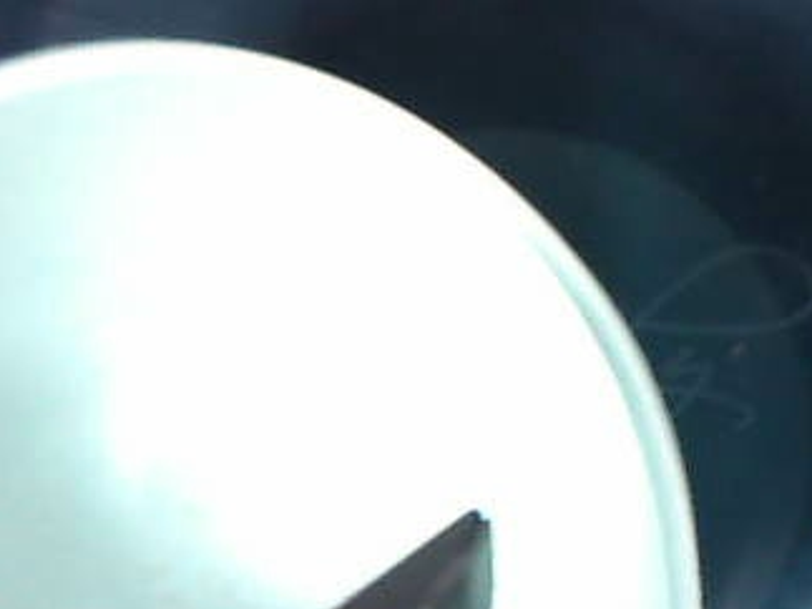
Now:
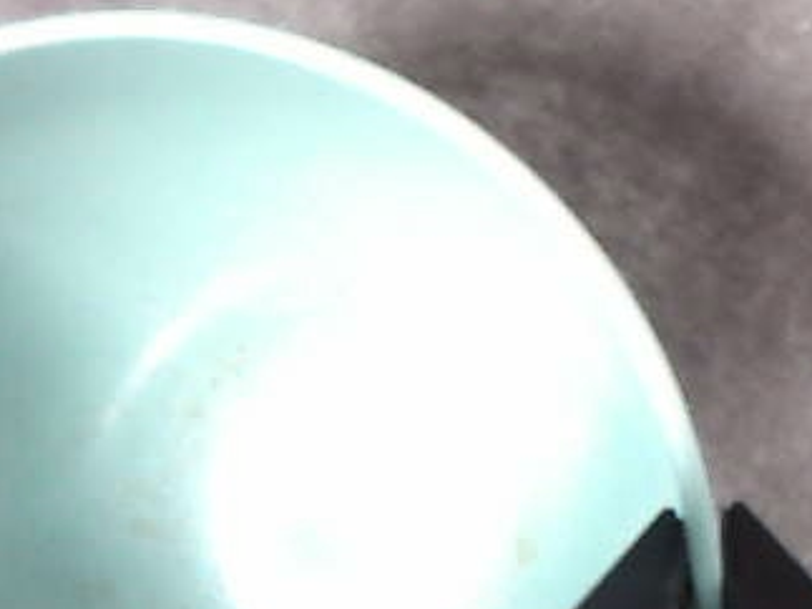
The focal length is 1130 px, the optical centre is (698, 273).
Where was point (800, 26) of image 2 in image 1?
out of view
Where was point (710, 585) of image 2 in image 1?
on the gripper
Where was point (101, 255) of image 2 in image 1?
out of view
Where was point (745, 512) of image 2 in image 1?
on the gripper
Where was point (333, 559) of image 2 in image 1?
out of view
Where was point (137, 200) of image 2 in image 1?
out of view
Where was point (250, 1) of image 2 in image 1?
out of view
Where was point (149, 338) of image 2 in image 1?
out of view
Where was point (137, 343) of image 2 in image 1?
out of view
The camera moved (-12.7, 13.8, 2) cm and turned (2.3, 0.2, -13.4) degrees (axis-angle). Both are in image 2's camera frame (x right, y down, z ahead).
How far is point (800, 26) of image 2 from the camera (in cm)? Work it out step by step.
In image 1: out of view, so can't triangulate
Depth by eye ≈ 15.9 cm
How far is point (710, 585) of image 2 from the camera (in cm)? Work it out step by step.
In image 1: it moves with the camera, so can't triangulate
Depth by eye ≈ 10.7 cm
